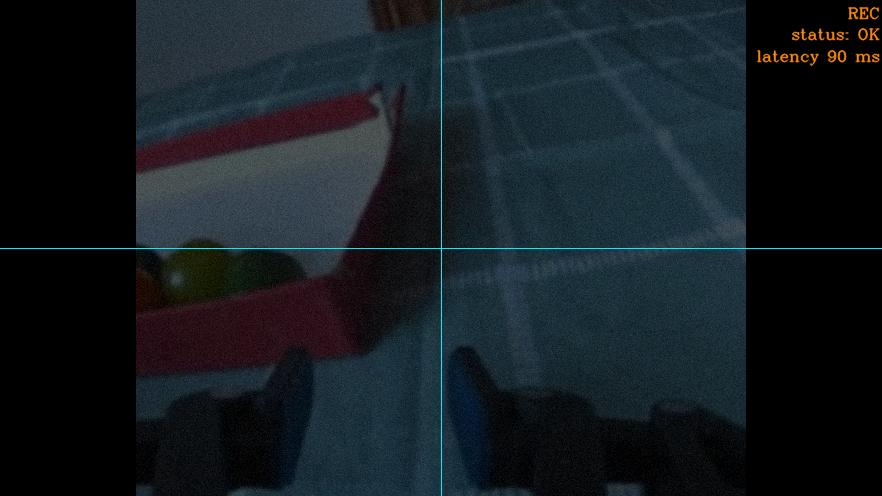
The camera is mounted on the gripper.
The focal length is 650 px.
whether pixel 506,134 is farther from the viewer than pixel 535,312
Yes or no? Yes.
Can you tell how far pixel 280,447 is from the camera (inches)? The camera's distance to pixel 280,447 comes out to 3.6 in.
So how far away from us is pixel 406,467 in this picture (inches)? Along the camera's viewing axis, pixel 406,467 is 7.2 in out.
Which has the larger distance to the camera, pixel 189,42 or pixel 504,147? Out of pixel 189,42 and pixel 504,147, the one further from the camera is pixel 189,42.
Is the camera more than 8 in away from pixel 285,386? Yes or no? No.
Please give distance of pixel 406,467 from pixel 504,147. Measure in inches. The distance from pixel 406,467 to pixel 504,147 is 8.5 in.
